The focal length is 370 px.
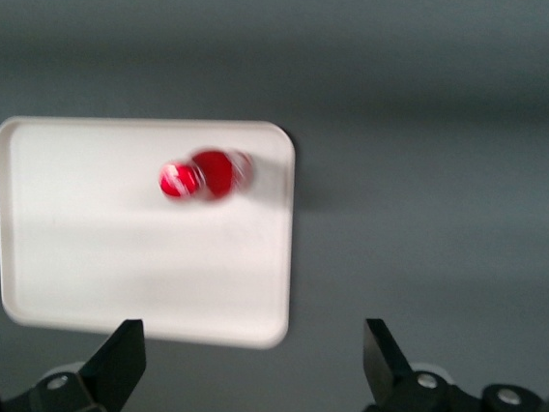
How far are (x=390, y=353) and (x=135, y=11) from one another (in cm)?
46.9

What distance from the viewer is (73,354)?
49.3 centimetres

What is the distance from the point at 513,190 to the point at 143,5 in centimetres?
47.8

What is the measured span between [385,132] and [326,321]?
23.5cm

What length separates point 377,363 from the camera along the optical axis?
0.12 m

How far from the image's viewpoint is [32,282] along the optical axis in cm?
48.7

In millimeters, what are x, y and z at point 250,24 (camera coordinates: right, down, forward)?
(-27, -209, 424)

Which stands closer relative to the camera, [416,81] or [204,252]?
[416,81]

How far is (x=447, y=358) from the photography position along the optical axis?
44.5cm

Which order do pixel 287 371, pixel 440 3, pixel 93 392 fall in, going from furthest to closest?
pixel 287 371 → pixel 440 3 → pixel 93 392

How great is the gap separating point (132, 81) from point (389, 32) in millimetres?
304

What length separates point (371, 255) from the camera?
1.445ft

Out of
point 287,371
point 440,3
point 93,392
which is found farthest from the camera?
point 287,371

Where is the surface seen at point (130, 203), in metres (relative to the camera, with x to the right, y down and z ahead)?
(-0.180, -0.003, 0.461)

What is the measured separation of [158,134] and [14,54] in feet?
0.69

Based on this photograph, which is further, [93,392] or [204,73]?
[204,73]

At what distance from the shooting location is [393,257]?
1.437 feet

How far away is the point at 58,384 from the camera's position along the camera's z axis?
96mm

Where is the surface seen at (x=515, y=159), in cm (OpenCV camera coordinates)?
(26.9, -5.2, 41.3)

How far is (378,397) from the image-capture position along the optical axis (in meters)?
0.11

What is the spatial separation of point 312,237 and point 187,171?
20.2cm

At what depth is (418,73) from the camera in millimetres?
412

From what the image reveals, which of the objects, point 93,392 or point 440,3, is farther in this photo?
point 440,3
